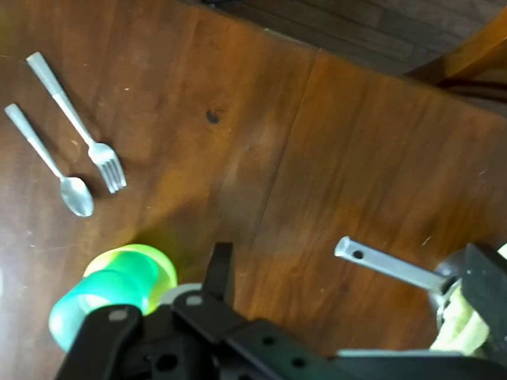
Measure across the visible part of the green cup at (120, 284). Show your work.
Real size ≈ 15.5 cm
Edges: (48, 318), (171, 262)
Size in pixels = √((171 - 48)² + (318 - 262)²) = 135 px
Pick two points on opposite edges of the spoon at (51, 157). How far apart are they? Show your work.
Real size ≈ 16.1 cm
Edges: (17, 105), (89, 215)
Size in pixels = √((89 - 17)² + (215 - 105)²) = 131 px
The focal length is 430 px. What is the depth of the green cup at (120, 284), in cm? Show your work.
Depth = focal length · real size / size in pixels = 430 · 15.5 / 135 = 49.4 cm
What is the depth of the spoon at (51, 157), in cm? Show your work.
Depth = focal length · real size / size in pixels = 430 · 16.1 / 131 = 52.8 cm
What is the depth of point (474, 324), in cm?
48.5
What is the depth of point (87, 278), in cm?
47.3
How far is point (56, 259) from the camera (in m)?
0.591
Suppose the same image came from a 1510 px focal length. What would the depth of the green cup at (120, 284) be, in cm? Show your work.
Depth = focal length · real size / size in pixels = 1510 · 15.5 / 135 = 173.4 cm
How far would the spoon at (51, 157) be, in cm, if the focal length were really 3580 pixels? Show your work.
Depth = focal length · real size / size in pixels = 3580 · 16.1 / 131 = 440.0 cm
